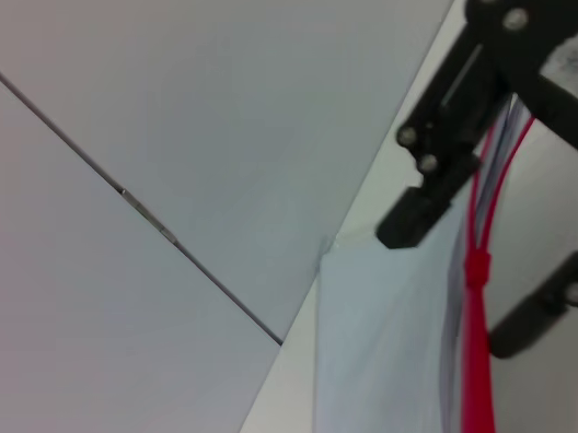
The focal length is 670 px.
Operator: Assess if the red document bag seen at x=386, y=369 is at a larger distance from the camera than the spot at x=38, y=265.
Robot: Yes
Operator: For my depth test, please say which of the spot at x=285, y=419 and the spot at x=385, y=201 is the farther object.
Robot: The spot at x=385, y=201
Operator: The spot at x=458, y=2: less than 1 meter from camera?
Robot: Yes
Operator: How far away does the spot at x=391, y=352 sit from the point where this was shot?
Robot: 0.417 meters
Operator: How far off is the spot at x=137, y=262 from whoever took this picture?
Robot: 0.386 meters
